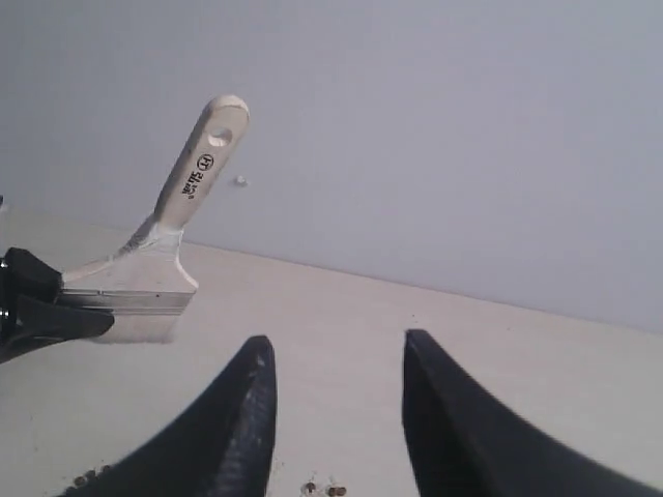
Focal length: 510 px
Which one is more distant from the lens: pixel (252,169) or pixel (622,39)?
pixel (252,169)

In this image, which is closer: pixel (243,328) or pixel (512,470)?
pixel (512,470)

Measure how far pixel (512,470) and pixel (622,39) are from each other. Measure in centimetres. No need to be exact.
51

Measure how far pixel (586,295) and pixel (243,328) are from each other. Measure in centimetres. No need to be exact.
42

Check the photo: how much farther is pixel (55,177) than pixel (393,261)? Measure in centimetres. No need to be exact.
18

